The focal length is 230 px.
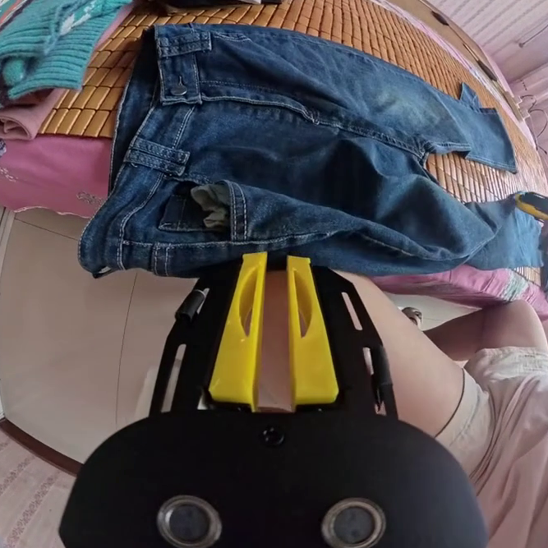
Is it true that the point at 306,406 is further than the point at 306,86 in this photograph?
No

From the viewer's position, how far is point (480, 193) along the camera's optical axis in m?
0.450

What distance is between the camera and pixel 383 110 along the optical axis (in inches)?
13.90

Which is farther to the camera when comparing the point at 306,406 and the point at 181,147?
the point at 181,147

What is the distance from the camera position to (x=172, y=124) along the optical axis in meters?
0.241

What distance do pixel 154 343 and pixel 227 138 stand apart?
0.828 metres

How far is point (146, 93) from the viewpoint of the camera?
0.238 metres

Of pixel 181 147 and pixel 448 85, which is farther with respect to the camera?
pixel 448 85

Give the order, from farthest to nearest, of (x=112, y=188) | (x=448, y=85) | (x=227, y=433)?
(x=448, y=85), (x=112, y=188), (x=227, y=433)

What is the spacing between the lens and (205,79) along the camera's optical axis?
242 mm

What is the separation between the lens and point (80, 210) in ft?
1.511

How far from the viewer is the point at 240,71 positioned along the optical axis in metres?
0.247

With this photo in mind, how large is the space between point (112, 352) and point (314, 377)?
1.011 meters

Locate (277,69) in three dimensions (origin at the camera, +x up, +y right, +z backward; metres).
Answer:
(0.294, 0.002, -0.254)

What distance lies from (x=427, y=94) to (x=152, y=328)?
3.890 feet

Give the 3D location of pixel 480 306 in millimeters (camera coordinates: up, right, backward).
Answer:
(-146, 792, -678)

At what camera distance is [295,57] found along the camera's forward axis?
31.1 centimetres

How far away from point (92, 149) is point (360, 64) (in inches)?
21.53

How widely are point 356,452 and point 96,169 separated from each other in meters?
0.411

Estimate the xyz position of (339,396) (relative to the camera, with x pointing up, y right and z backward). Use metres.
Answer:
(-0.037, 0.019, -0.064)

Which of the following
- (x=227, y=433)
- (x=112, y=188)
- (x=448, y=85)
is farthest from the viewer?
(x=448, y=85)

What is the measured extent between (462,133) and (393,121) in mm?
247

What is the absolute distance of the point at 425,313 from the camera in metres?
1.138
